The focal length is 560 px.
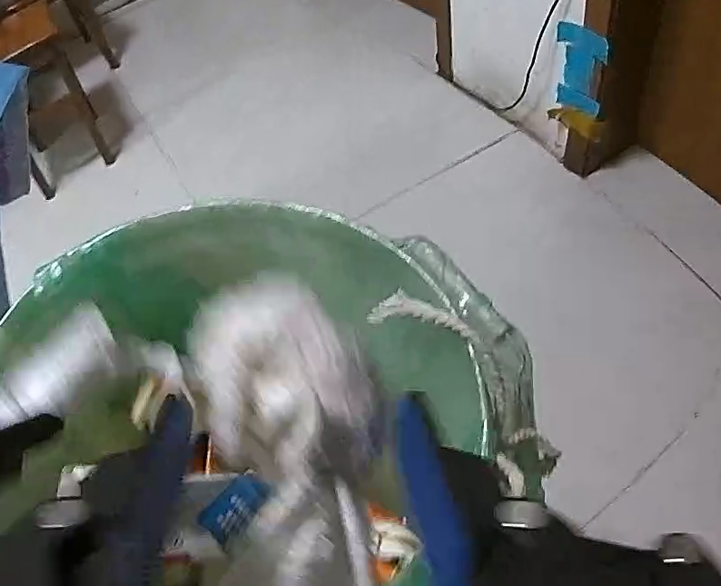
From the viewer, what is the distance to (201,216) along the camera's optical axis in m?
0.278

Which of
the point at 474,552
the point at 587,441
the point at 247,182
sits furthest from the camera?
the point at 247,182

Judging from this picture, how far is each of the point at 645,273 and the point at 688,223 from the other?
0.206 metres

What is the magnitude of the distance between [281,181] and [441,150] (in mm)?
406

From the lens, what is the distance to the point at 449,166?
1310 millimetres

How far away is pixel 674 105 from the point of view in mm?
1118

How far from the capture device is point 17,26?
3.927 ft

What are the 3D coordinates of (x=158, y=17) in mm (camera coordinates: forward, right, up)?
(2018, -822, 1150)

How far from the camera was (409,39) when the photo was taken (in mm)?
1675

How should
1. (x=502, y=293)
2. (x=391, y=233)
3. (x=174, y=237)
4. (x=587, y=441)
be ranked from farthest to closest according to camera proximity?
(x=391, y=233) > (x=502, y=293) > (x=587, y=441) > (x=174, y=237)

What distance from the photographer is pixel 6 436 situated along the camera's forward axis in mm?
143

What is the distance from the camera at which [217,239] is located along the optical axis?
0.289 metres

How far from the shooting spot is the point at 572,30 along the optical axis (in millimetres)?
997

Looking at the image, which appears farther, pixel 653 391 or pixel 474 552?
pixel 653 391

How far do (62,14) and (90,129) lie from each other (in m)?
0.947

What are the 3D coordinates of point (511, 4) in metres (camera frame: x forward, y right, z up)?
(1.115, 0.360, 0.643)

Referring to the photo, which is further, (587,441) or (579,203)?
(579,203)

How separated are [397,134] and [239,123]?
45.3 centimetres

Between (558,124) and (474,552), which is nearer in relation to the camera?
(474,552)

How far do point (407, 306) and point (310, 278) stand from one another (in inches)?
2.91

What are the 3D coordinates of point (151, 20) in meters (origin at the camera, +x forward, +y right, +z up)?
(2.017, -0.853, 1.141)

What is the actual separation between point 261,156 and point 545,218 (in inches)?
28.64

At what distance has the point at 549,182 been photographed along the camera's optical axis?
125.0 cm
